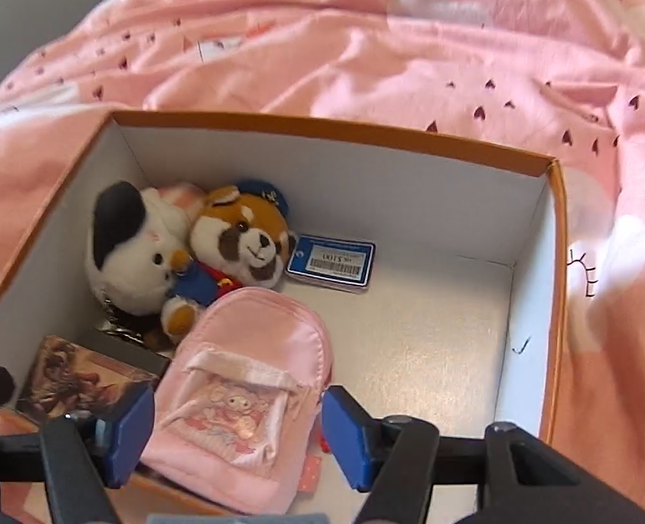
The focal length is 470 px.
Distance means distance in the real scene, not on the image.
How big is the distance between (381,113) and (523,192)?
5.82 inches

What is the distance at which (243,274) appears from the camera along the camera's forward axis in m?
0.305

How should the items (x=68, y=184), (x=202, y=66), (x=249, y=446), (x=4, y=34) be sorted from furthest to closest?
(x=4, y=34) → (x=202, y=66) → (x=68, y=184) → (x=249, y=446)

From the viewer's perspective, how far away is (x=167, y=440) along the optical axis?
0.727ft

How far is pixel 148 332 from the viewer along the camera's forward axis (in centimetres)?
31.2

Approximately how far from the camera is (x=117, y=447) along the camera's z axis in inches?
3.43

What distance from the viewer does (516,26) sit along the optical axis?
48.2 centimetres

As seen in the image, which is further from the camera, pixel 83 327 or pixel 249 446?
pixel 83 327

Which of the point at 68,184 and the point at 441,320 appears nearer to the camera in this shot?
the point at 68,184

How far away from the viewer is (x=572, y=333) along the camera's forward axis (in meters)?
0.301

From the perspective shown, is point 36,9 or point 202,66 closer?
point 202,66

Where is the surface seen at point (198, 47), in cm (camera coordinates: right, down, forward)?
(-13.0, -24.2, 49.0)

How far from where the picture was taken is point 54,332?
0.920 feet

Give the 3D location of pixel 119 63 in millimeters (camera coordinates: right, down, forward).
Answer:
(-221, -229, 477)

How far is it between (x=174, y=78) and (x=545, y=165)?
1.110ft

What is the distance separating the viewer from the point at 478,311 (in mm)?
321

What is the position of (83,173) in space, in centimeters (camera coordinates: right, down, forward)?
(-15.5, -6.0, 28.6)

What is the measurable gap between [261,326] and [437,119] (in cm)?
21.8

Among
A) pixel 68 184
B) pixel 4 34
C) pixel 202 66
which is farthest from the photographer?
pixel 4 34

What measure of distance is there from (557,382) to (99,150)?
30.5 cm

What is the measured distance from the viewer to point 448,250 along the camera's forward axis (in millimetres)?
341

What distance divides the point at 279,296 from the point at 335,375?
7.0cm

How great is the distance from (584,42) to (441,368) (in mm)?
413
